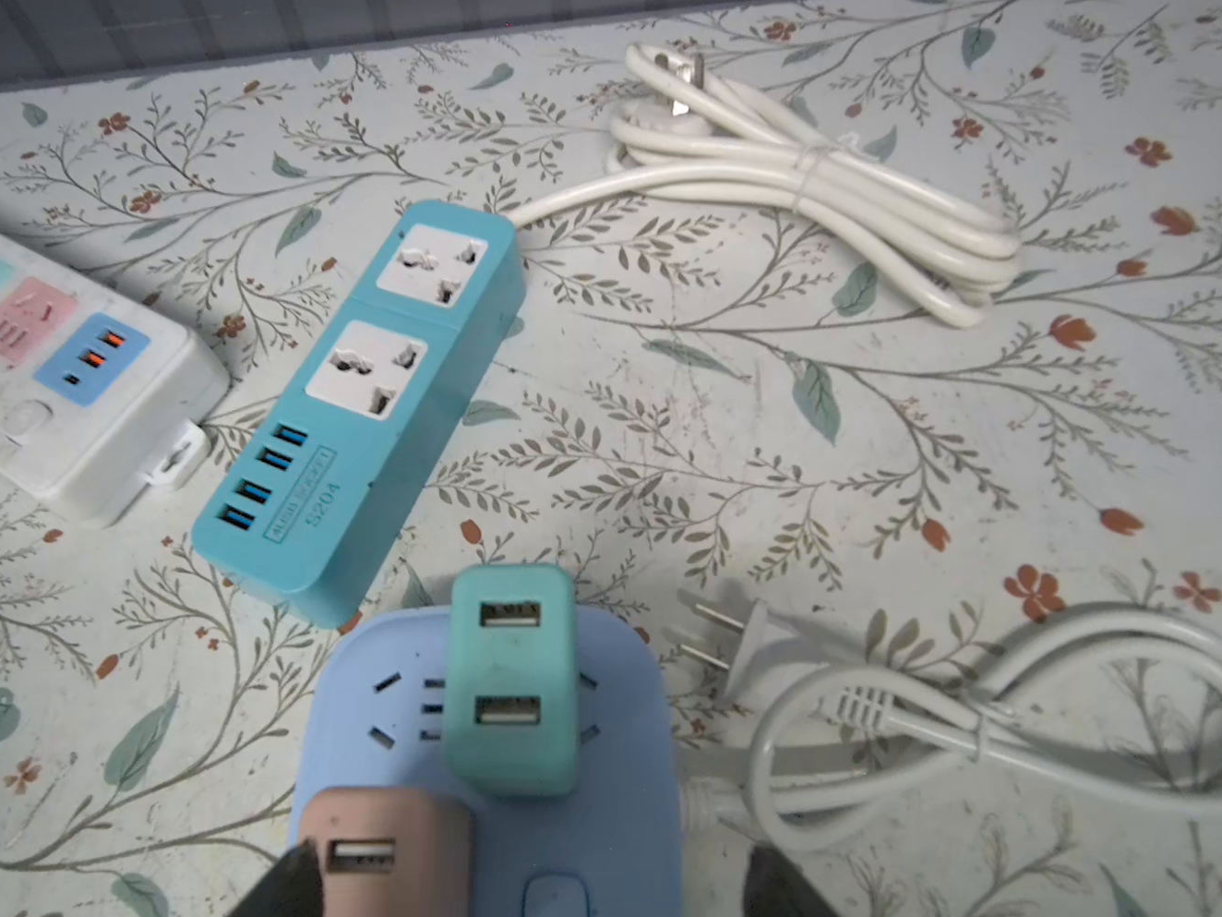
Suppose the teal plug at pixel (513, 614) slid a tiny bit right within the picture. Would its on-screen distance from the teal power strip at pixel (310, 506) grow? yes
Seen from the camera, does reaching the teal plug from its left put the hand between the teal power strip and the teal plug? yes
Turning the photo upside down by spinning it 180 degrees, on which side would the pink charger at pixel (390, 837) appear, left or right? right
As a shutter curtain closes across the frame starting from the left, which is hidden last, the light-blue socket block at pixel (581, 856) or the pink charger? the light-blue socket block
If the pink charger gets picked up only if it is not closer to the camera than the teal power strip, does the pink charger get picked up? no
